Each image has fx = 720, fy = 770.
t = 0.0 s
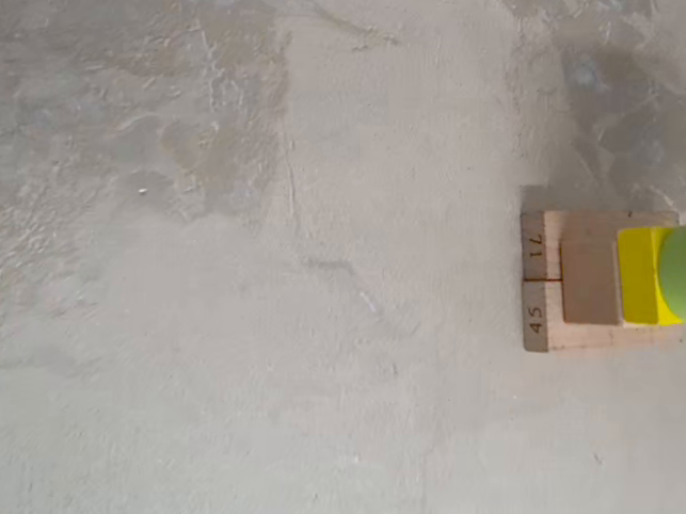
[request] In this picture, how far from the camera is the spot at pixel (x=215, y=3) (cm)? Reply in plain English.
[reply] Along the camera's viewing axis, the spot at pixel (x=215, y=3) is 23 cm out.
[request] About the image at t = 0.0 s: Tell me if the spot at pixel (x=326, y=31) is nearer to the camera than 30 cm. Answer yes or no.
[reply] yes
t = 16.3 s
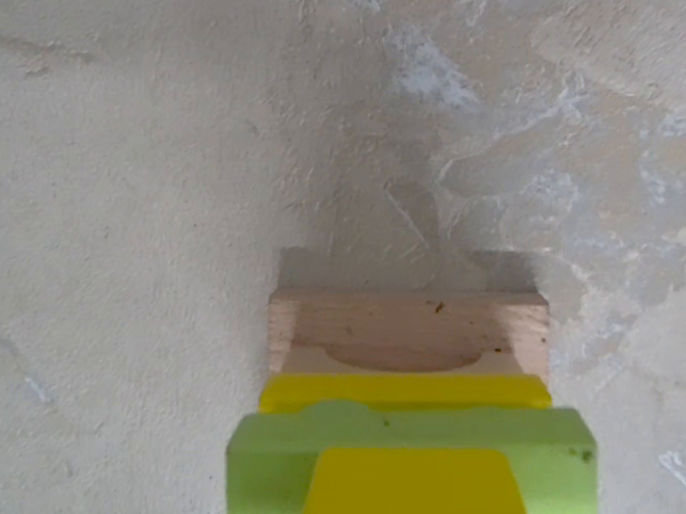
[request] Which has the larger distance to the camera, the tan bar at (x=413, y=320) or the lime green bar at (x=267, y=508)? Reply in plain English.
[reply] Between the tan bar at (x=413, y=320) and the lime green bar at (x=267, y=508), the object deeper in the scene is the tan bar.
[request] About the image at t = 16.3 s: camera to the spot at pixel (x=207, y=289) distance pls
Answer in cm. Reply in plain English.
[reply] The depth of the spot at pixel (x=207, y=289) is 21 cm.
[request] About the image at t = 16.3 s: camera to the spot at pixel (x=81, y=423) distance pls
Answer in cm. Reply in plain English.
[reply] The range from the camera to the spot at pixel (x=81, y=423) is 22 cm.
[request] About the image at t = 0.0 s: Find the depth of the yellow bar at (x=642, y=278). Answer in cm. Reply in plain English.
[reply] From the lens, the yellow bar at (x=642, y=278) is about 23 cm away.
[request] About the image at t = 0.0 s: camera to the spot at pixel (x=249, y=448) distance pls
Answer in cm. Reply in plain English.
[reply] The camera depth at the spot at pixel (x=249, y=448) is 23 cm.
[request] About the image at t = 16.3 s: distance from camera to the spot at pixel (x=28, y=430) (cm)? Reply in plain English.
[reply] The spot at pixel (x=28, y=430) sits 22 cm from the camera.
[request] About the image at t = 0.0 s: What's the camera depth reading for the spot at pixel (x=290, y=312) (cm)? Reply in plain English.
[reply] The estimated depth of the spot at pixel (x=290, y=312) from the camera is 24 cm.
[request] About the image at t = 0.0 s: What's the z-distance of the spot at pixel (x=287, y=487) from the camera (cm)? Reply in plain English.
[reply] The depth of the spot at pixel (x=287, y=487) is 24 cm.
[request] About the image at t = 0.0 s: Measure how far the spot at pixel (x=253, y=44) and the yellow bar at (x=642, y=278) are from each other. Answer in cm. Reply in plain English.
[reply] Straight-line distance, the spot at pixel (x=253, y=44) to the yellow bar at (x=642, y=278): 15 cm.
